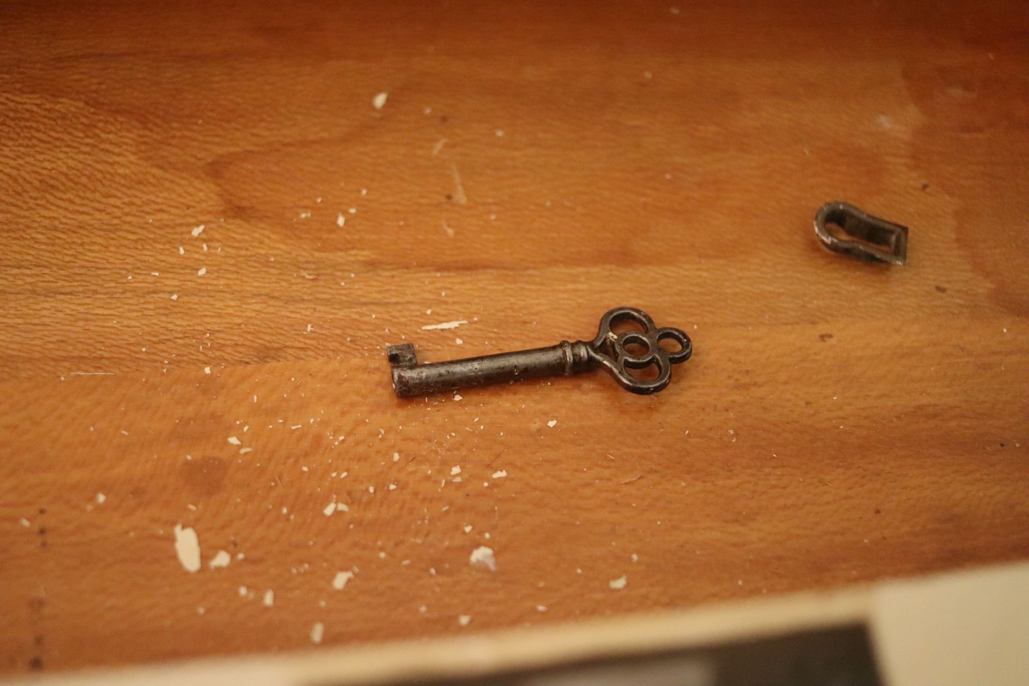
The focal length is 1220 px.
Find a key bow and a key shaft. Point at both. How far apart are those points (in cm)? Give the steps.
Key bow: pixel (643, 340), depth ≈ 22.8 cm
Key shaft: pixel (485, 367), depth ≈ 22.2 cm
Offset across the image ≈ 3.0 cm
Depth offset = 22.8 − 22.2 = 0.6 cm
Total distance = √(offset across the image² + depth offset²) = √(3.0² + 0.6²) = 3.1 cm
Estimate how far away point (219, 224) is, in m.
0.236
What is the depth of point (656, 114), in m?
0.262
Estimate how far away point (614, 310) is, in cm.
23.0
